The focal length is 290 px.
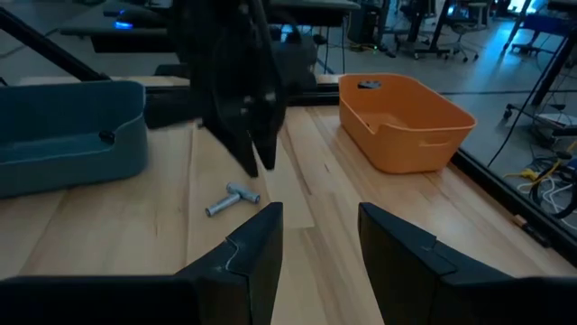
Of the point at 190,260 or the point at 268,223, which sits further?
the point at 190,260

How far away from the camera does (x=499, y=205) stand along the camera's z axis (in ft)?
1.223

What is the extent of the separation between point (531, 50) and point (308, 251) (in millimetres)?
5615

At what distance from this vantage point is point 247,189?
0.363 meters

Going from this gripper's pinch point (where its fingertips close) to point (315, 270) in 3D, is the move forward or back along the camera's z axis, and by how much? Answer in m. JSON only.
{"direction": "forward", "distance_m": 0.166}

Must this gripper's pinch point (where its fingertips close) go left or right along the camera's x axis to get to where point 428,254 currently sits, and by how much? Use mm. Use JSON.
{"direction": "right", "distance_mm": 21}

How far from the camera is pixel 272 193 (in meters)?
0.360

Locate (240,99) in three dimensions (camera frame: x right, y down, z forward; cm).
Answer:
(-4.8, -6.1, 27.7)

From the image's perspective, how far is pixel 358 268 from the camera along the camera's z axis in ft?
0.921

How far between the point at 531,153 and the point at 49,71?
4.215m

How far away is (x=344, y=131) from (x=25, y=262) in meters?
0.435

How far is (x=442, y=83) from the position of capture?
3.279 metres

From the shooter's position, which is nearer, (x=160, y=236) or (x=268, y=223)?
(x=268, y=223)

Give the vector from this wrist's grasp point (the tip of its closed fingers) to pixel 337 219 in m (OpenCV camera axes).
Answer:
(0.042, 0.044, 0.223)

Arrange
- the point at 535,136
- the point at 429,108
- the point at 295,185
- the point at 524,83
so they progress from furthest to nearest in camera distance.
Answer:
the point at 524,83
the point at 535,136
the point at 429,108
the point at 295,185

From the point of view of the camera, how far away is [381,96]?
526 millimetres

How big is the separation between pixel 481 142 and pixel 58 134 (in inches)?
101.78

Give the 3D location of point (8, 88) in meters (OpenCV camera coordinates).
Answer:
(-0.348, -0.093, 0.359)

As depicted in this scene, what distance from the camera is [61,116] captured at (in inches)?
15.51

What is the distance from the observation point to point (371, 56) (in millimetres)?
3971

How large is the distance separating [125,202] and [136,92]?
0.168 metres

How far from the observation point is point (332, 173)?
0.403 meters

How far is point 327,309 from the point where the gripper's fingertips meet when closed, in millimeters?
172

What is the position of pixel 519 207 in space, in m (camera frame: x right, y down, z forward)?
(0.278, 0.052, 0.352)

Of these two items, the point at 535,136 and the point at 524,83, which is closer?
the point at 535,136

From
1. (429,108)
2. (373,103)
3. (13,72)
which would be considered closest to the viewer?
(429,108)

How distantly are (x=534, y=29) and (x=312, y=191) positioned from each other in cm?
550.1
